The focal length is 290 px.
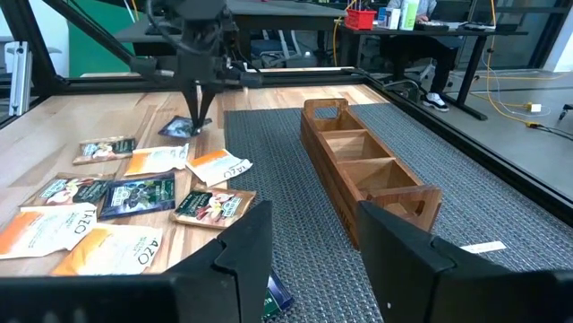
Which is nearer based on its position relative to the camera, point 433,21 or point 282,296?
point 282,296

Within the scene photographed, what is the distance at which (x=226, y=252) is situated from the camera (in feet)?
0.216

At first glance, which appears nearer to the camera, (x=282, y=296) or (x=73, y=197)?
(x=282, y=296)

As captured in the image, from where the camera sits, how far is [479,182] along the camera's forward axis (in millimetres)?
378

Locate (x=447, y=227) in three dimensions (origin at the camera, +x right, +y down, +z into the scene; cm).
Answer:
(16.6, 6.9, 30.5)

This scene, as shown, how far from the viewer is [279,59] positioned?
2.945m

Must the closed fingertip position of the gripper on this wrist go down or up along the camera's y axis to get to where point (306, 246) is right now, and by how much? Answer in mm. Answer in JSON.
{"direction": "down", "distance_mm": 62}

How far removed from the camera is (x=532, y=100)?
125.67 inches

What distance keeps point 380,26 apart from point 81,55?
272.5 centimetres

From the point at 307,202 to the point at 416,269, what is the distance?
0.273 meters

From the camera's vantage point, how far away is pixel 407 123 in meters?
0.542

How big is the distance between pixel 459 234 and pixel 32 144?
1.942 feet

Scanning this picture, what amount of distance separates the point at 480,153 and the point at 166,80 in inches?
18.61

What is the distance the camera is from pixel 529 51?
394.2 centimetres

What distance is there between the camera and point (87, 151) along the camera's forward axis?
423 millimetres

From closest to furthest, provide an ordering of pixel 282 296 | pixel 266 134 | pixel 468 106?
pixel 282 296, pixel 266 134, pixel 468 106

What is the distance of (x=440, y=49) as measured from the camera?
110.87 inches

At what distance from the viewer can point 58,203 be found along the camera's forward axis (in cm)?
32.2

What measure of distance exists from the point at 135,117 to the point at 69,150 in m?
0.134

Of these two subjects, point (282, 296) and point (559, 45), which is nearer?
point (282, 296)

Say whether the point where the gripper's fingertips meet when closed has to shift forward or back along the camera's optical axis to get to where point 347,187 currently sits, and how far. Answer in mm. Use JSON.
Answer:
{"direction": "forward", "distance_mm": 173}

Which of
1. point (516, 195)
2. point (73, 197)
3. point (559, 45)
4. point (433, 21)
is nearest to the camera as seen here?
point (73, 197)

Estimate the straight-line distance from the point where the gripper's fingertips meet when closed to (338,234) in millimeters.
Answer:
197

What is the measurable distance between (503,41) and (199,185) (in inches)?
186.95

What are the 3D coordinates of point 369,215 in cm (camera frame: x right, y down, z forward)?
(2.5, 1.7, 9.0)

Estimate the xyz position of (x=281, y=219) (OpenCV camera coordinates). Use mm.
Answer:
(-10, 61, 312)

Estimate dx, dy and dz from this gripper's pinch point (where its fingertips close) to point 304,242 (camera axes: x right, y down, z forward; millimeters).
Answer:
(3, 60, 174)
